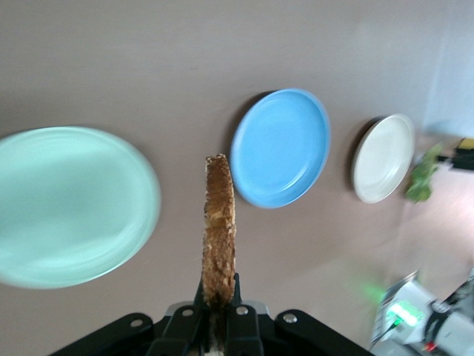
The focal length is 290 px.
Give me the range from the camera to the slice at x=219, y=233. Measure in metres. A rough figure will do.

0.13 metres

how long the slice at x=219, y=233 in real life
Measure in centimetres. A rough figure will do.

7 centimetres

